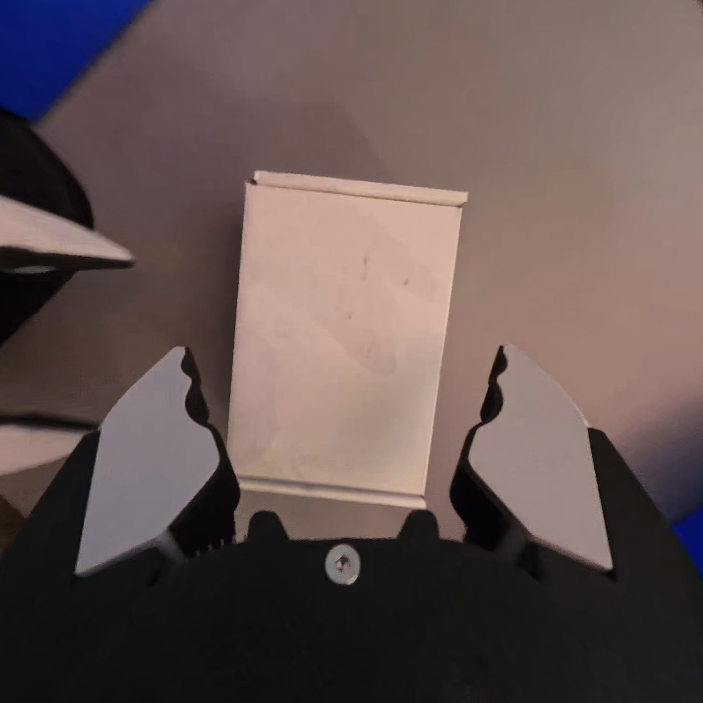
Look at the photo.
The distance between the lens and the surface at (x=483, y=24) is 18.9 centimetres.
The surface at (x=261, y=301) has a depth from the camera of 14.9 centimetres.
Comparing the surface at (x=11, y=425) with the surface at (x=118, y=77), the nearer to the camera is the surface at (x=11, y=425).
